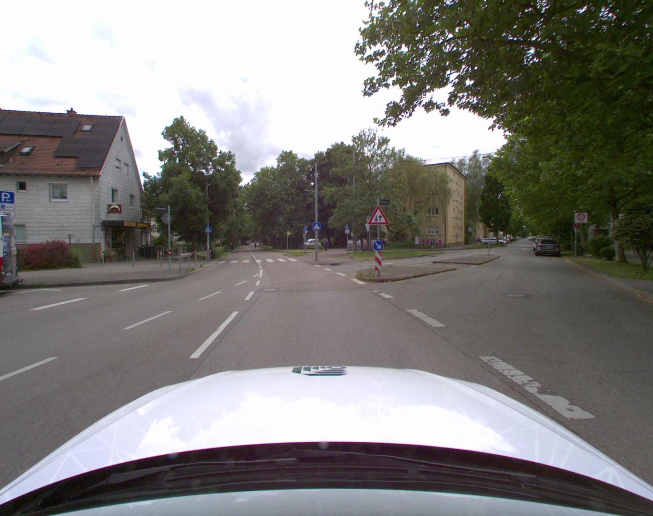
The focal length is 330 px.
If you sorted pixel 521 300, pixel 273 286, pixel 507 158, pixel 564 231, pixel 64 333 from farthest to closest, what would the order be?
pixel 564 231 → pixel 507 158 → pixel 273 286 → pixel 521 300 → pixel 64 333

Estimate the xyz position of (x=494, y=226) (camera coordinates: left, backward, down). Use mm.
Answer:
(-29873, -60295, -5643)

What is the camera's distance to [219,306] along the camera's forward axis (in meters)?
8.00

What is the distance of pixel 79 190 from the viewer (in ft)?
75.0

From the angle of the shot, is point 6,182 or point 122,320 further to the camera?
point 6,182

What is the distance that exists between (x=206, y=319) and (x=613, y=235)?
17.0 metres

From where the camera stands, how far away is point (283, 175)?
6136 centimetres

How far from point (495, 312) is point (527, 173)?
1401cm

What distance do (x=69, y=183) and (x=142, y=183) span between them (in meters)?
7.07

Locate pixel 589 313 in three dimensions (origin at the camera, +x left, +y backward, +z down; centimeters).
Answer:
(-520, -686, 106)

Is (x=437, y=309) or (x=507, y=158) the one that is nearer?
(x=437, y=309)

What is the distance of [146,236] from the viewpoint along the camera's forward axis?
46.3m

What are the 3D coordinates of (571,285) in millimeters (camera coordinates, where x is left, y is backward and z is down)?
(-7752, -10925, 850)

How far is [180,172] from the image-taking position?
95.4ft

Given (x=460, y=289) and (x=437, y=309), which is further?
(x=460, y=289)

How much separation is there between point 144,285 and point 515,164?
21.6 meters

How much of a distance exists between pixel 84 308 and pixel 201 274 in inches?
341

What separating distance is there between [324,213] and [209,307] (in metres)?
50.7

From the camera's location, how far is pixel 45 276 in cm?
1411

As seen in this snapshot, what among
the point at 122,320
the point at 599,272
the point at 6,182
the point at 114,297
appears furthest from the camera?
the point at 6,182

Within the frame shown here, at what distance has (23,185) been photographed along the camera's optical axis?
78.3 ft

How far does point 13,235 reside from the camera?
10.7 meters

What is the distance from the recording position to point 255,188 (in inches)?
2361
